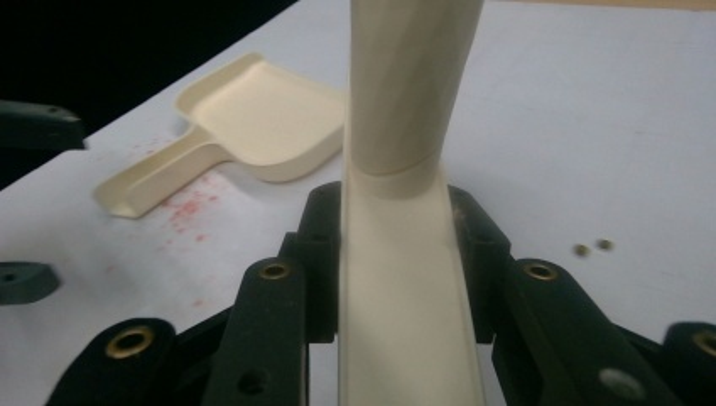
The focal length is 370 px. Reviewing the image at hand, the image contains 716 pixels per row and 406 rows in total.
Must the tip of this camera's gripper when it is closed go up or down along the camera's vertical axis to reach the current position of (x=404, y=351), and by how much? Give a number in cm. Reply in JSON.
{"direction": "down", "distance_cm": 2.2}

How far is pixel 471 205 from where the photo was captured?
0.094 m

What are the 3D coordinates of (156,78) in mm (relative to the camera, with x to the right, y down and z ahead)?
(-288, -178, 523)

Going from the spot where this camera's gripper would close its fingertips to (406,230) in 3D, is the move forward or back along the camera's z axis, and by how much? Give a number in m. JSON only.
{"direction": "back", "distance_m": 0.023}

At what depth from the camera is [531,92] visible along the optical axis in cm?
24.6

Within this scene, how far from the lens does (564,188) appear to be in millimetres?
187

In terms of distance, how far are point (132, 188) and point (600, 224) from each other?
265 millimetres

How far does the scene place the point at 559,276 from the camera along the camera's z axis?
7.0 cm

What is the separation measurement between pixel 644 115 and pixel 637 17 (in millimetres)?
123

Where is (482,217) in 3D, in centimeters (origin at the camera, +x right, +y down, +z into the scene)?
(3.0, 0.4, 8.9)

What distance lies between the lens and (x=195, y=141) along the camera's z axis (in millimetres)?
262

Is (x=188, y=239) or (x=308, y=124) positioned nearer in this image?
(x=188, y=239)

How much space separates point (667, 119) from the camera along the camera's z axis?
20.3cm

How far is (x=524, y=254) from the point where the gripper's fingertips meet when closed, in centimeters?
8.9

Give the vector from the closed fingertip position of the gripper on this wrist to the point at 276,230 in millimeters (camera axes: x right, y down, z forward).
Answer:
(-55, 10, 99)

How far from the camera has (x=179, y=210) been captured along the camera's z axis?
0.241 meters

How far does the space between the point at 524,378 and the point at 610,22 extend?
0.322 metres

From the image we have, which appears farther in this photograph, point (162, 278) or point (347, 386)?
point (162, 278)

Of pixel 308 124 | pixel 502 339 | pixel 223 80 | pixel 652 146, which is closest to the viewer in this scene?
pixel 502 339

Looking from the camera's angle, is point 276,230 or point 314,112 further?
point 314,112

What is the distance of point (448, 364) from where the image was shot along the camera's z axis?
0.068 meters

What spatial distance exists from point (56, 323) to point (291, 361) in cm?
21.9

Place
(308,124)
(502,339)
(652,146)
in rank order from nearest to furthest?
(502,339) < (652,146) < (308,124)

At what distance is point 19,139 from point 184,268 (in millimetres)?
99

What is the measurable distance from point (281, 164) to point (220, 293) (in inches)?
3.15

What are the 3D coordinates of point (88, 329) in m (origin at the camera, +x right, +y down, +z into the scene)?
(-0.142, 0.067, 0.192)

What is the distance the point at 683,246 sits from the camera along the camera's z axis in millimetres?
154
